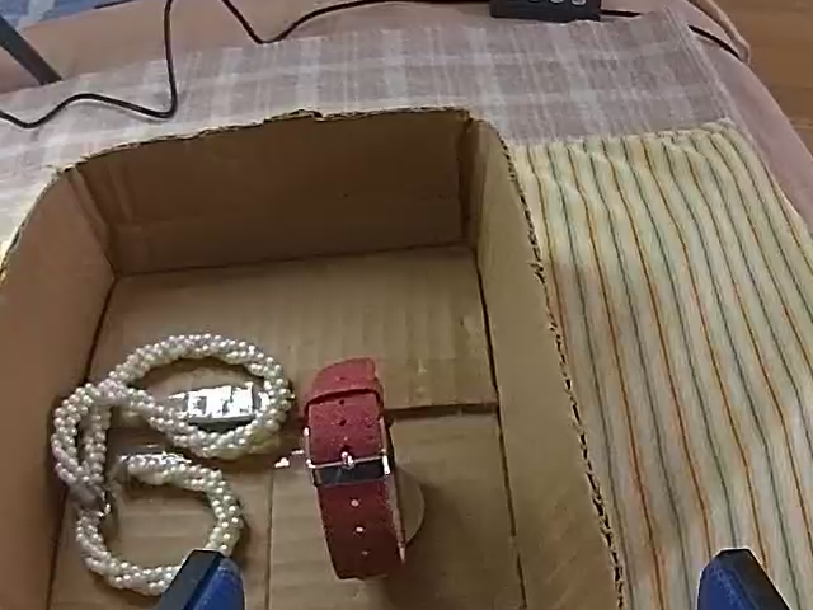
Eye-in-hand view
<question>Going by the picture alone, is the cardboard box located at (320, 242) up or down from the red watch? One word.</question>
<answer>up</answer>
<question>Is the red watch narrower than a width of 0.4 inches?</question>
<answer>Nope</answer>
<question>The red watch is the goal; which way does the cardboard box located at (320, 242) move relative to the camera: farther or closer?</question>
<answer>closer</answer>
